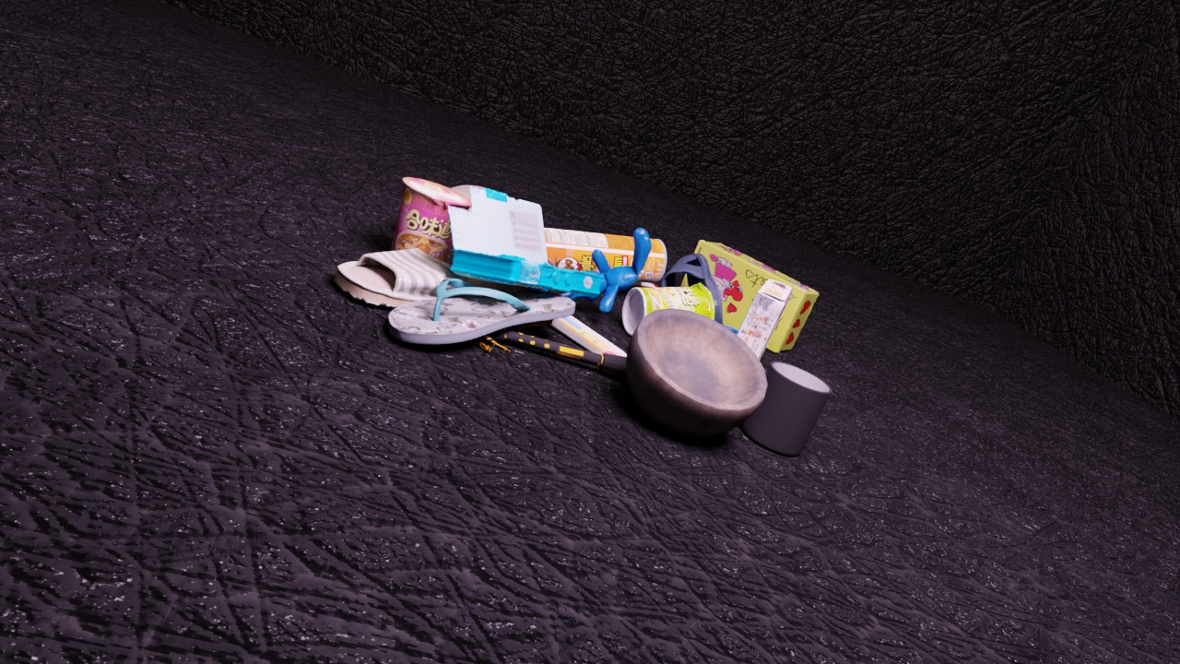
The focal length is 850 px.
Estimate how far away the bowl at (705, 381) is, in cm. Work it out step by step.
Opposite edges: (625, 373), (765, 373)
Physical size parallel to the image plane ≈ 15.9 cm
Size in the image = 765 - 625 = 140 px
Depth = focal length * physical size / size in the image = 850 * 15.9 / 140 = 96.5 cm
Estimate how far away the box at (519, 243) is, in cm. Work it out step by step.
Opposite edges: (451, 249), (604, 277)
Physical size parallel to the image plane ≈ 19.7 cm
Size in the image = sqrt((604 - 451)^2 + (277 - 249)^2) = 156 px
Depth = focal length * physical size / size in the image = 850 * 19.7 / 156 = 107.3 cm
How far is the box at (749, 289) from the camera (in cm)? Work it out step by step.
Opposite edges: (694, 251), (811, 310)
Physical size parallel to the image plane ≈ 23.3 cm
Size in the image = sqrt((811 - 694)^2 + (310 - 251)^2) = 131 px
Depth = focal length * physical size / size in the image = 850 * 23.3 / 131 = 151.2 cm
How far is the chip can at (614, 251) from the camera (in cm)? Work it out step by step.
Opposite edges: (545, 247), (667, 261)
Physical size parallel to the image plane ≈ 19.7 cm
Size in the image = sqrt((667 - 545)^2 + (261 - 247)^2) = 123 px
Depth = focal length * physical size / size in the image = 850 * 19.7 / 123 = 136.1 cm
